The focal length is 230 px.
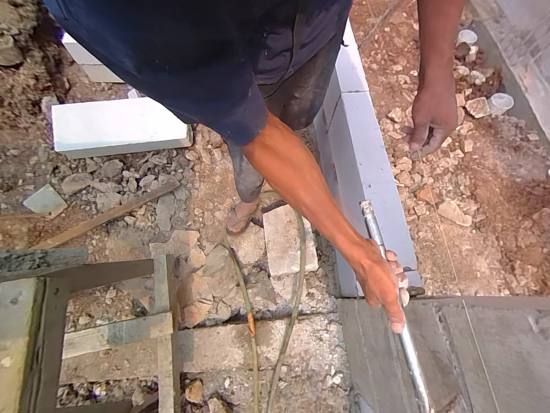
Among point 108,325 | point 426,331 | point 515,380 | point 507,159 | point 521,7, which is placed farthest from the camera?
point 521,7

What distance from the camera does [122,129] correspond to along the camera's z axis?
38.66 inches

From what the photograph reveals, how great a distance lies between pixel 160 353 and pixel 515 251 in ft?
4.751

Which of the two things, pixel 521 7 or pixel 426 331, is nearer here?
pixel 426 331

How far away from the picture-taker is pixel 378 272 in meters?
0.313

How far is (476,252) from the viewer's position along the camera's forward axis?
1.013m

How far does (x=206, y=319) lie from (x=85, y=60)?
1182 millimetres

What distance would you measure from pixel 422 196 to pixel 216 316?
1.083m

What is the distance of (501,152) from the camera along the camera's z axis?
48.13 inches

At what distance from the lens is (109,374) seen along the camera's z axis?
81.3 centimetres

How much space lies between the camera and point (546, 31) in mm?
1235

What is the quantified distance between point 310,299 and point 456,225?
0.753 meters

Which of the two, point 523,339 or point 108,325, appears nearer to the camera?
point 523,339

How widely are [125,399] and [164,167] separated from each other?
855mm

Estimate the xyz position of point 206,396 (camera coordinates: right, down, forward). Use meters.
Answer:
(-0.243, 0.671, 0.822)

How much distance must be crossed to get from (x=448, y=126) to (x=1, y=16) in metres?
1.438

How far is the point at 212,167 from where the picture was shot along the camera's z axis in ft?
3.666

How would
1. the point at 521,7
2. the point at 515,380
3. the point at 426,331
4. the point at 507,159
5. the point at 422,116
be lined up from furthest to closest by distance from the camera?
1. the point at 521,7
2. the point at 507,159
3. the point at 426,331
4. the point at 422,116
5. the point at 515,380

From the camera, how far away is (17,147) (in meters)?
0.930

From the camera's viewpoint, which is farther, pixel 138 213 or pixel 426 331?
pixel 138 213

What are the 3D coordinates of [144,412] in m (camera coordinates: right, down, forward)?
(-0.340, 0.538, 0.606)

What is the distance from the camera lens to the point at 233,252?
955 mm

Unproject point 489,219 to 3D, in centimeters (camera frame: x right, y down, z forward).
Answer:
(98.3, 5.9, 106.7)
